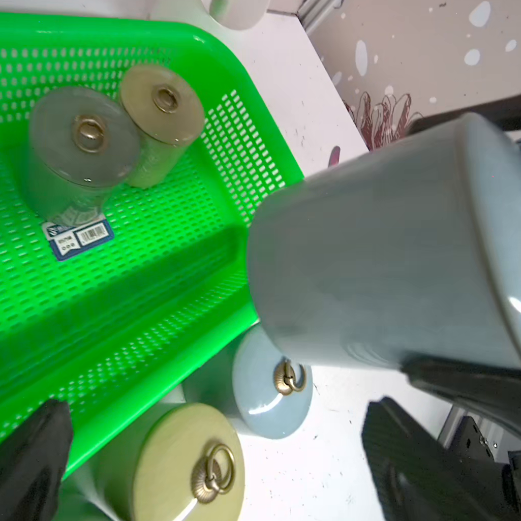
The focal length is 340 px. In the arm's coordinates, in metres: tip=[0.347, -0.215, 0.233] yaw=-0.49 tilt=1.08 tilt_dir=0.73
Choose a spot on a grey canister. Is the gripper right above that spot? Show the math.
Grey canister: at (403, 256)
Where the gripper would land: (99, 416)
Gap right in the image ~ 0.031 m
Gap up in the image ~ 0.033 m
Image right, in the arm's axes = (cos(yaw), sin(yaw)) = (cos(-0.49), sin(-0.49)) = (0.882, -0.471)
Image up, in the arm's axes = (-sin(yaw), cos(yaw)) = (0.471, 0.882)
Move = gap right * image right + gap up * image up = 0.031 * (0.882, -0.471) + 0.033 * (0.471, 0.882) = (0.043, 0.015) m
Goal = tip + move = (0.347, -0.215) + (0.043, 0.015) = (0.390, -0.200) m
Distance to move = sqrt(0.043**2 + 0.015**2) = 0.046 m
Lined up (within 0.02 m)? 0.046 >= 0.02, so no
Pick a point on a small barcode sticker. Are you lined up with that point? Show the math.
Small barcode sticker: at (71, 240)
Where the gripper would land: (99, 416)
Gap right in the image ~ -0.023 m
Gap up in the image ~ 0.130 m
Image right, in the arm's axes = (cos(yaw), sin(yaw)) = (cos(-0.49), sin(-0.49)) = (0.882, -0.471)
Image up, in the arm's axes = (-sin(yaw), cos(yaw)) = (0.471, 0.882)
Move = gap right * image right + gap up * image up = -0.023 * (0.882, -0.471) + 0.130 * (0.471, 0.882) = (0.041, 0.125) m
Goal = tip + move = (0.347, -0.215) + (0.041, 0.125) = (0.388, -0.090) m
Distance to move = sqrt(0.041**2 + 0.125**2) = 0.132 m
Lined up (within 0.02 m)? 0.132 >= 0.02, so no
